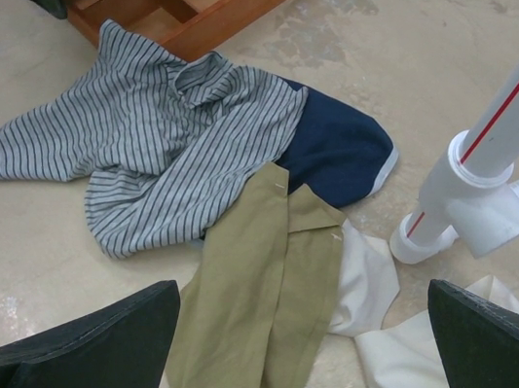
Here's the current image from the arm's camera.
In which direction and by how much should the end effector translate sideways to align with the striped cloth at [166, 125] (inches)? Leave out the unit. Positive means right.
-4.9
How far is the navy garment at [340, 155] displaced sideways from the gripper fingers (inches)? Leave out the unit. Count right as positive.
+1.3
What's the remaining forward stroke to the striped cloth (inches)? Leave out the unit.
9.1
how far in front of the tool tip is the navy garment at [340, 155], along the approach
Answer in inches. Leave out the unit.
8.6
